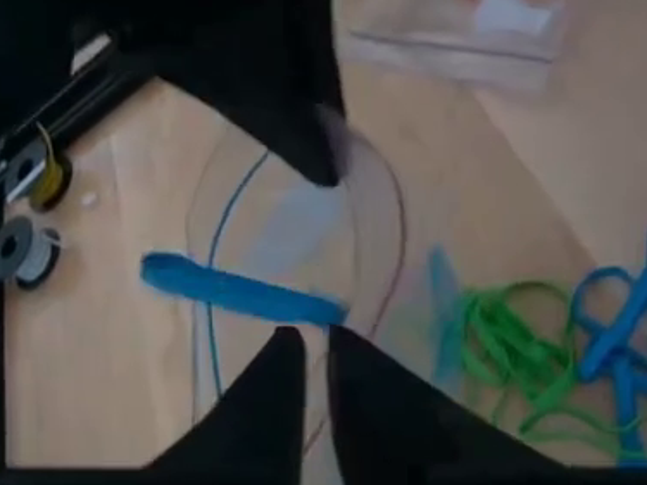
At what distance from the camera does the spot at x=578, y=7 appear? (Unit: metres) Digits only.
0.362
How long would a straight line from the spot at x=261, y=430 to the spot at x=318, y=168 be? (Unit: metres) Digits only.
0.125
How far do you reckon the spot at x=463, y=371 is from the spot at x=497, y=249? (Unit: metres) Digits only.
0.073
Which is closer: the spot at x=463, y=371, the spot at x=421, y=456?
spot at x=421, y=456
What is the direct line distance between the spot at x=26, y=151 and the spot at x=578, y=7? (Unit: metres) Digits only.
0.510
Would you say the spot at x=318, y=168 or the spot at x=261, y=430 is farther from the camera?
spot at x=318, y=168
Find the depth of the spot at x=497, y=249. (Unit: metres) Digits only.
0.329
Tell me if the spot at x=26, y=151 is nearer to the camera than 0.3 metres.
no
